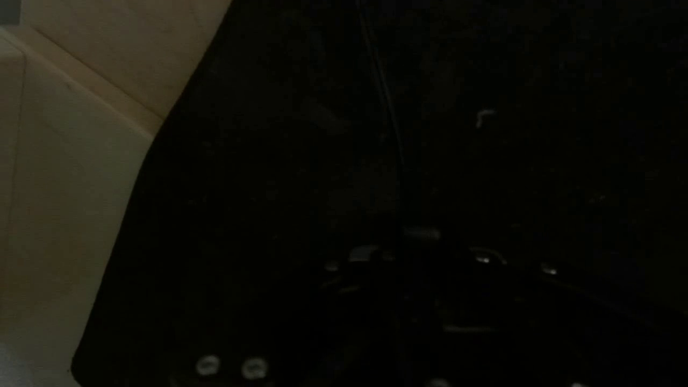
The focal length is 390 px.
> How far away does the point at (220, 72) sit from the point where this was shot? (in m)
about 0.174 metres
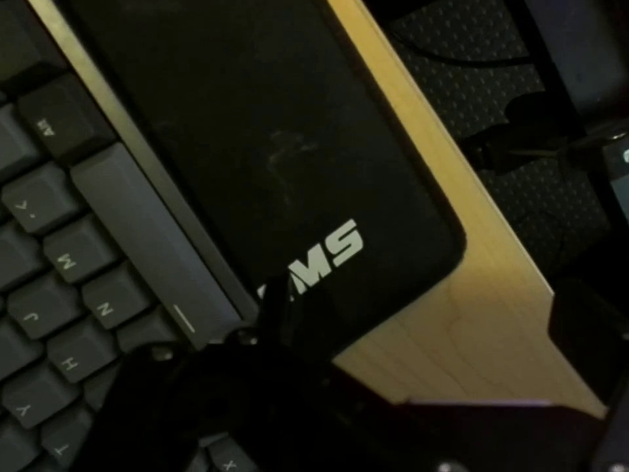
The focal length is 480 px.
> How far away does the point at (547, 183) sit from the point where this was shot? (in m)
about 1.052 metres
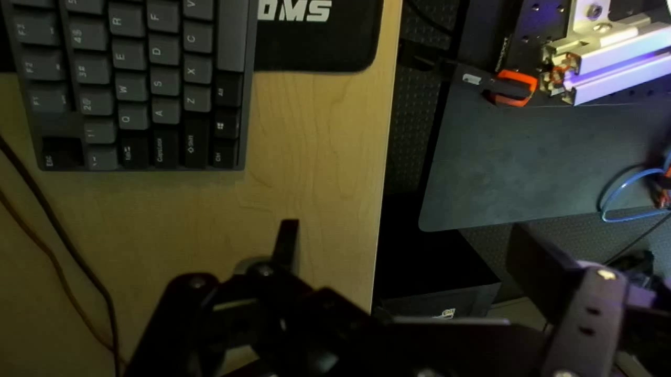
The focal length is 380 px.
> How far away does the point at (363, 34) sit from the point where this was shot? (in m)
about 0.276 metres
